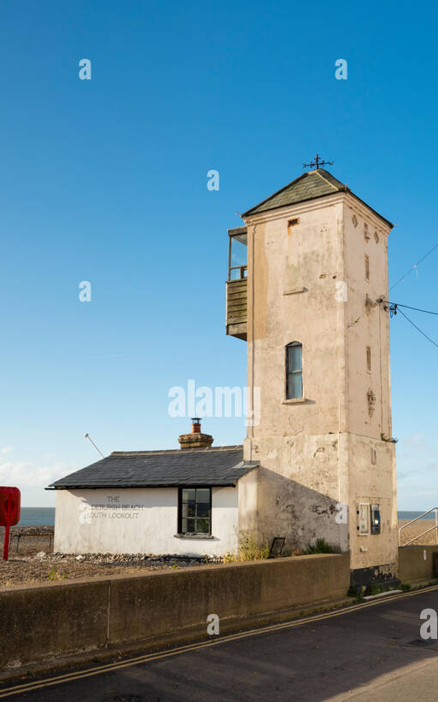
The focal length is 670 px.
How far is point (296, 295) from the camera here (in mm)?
19446

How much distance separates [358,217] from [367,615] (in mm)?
11231

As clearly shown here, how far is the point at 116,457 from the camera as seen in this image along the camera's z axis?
27.5 meters

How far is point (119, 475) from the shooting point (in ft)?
79.9

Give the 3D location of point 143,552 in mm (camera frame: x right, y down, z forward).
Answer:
(-2573, 6868, 22166)

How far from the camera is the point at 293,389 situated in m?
19.0

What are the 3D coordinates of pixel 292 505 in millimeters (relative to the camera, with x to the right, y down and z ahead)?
(2024, 4236, 18009)

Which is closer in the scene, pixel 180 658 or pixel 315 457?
pixel 180 658

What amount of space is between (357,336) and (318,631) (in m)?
9.08

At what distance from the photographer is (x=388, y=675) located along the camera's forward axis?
8.92 meters

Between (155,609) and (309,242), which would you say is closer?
(155,609)

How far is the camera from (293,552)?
693 inches

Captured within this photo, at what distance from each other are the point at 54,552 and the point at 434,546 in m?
13.9

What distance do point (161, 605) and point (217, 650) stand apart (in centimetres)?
120

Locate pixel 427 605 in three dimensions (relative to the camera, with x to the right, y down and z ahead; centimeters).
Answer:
(506, 616, 1556)

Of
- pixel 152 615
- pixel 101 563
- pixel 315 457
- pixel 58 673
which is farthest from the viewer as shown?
pixel 101 563

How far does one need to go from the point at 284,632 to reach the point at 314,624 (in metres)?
1.18

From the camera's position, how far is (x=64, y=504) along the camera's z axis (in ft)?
80.9

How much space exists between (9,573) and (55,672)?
10.1 metres

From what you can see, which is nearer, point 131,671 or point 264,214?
point 131,671

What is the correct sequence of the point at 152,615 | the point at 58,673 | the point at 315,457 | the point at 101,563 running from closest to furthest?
the point at 58,673 → the point at 152,615 → the point at 315,457 → the point at 101,563

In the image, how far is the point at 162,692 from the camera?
306 inches

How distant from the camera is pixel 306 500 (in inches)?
698
